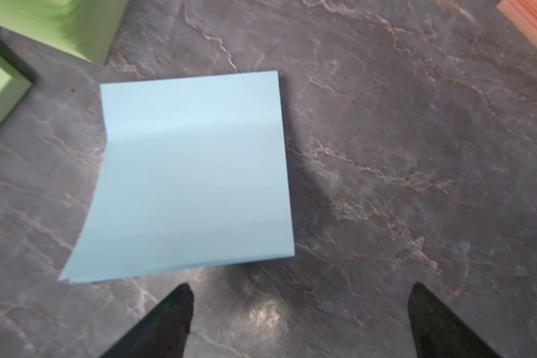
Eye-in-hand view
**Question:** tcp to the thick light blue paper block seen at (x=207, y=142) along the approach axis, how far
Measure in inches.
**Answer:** 1.6in along the approach axis.

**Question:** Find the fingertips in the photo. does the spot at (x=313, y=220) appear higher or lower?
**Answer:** The spot at (x=313, y=220) is higher in the photo.

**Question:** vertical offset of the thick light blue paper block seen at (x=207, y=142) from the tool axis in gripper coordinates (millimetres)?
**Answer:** It's 45mm up in the gripper's frame.

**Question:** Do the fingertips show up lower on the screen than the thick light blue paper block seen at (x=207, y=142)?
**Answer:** Yes.

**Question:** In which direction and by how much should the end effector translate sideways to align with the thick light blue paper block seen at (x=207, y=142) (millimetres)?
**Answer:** Something like 42mm left.

